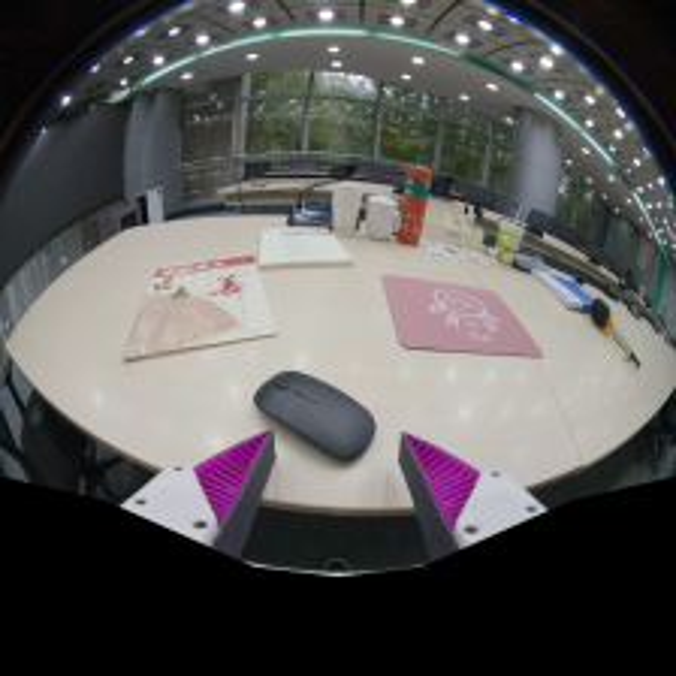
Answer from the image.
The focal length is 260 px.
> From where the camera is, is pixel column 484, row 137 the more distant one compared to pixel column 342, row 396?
yes
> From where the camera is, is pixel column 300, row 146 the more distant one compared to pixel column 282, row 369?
yes
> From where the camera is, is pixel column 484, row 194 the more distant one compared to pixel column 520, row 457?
yes
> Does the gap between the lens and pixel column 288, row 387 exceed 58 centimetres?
no
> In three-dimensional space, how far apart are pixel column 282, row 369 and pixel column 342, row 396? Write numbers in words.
eight centimetres
